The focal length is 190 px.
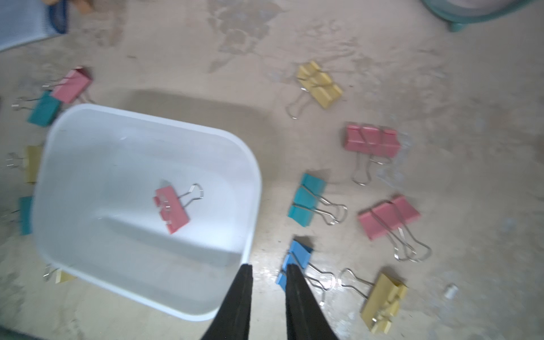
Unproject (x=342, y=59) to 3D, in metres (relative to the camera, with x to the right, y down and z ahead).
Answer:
(0.089, -0.121, 0.227)

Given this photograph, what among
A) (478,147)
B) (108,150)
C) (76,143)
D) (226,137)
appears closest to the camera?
(226,137)

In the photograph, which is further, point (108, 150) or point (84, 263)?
point (108, 150)

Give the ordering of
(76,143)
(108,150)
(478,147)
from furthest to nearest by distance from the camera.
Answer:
(108,150), (76,143), (478,147)

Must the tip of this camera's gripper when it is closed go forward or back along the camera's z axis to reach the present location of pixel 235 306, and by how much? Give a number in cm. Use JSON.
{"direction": "back", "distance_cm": 2.7}

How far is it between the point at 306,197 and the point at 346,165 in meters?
0.058

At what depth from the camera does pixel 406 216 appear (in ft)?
0.622

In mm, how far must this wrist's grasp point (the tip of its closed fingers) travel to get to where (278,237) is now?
136

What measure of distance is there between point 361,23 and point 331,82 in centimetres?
7.6

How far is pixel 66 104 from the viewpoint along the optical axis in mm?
293

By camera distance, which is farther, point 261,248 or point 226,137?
point 261,248

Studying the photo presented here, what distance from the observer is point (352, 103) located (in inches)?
8.75

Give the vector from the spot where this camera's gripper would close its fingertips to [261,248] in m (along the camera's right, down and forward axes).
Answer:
(-0.009, 0.039, 0.135)

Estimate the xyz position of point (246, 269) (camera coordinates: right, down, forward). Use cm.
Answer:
(-1.0, 4.4, 9.0)

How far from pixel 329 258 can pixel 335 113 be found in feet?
0.514

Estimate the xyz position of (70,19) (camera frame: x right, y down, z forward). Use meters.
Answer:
(-0.313, -0.219, 0.301)

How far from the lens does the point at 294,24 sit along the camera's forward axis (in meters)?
0.240

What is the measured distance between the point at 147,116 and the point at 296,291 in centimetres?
19.7

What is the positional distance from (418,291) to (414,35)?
26.2cm

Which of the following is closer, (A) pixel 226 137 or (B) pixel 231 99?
(A) pixel 226 137

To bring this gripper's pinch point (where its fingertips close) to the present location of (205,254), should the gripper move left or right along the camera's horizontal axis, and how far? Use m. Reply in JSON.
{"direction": "left", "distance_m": 0.077}

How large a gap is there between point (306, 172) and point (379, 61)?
146 mm

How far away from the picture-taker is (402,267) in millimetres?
204

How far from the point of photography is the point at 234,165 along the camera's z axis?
9.49 inches

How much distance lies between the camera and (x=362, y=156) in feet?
0.714

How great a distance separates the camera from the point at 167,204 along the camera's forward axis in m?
0.248

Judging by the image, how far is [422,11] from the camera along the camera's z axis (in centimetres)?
21.6
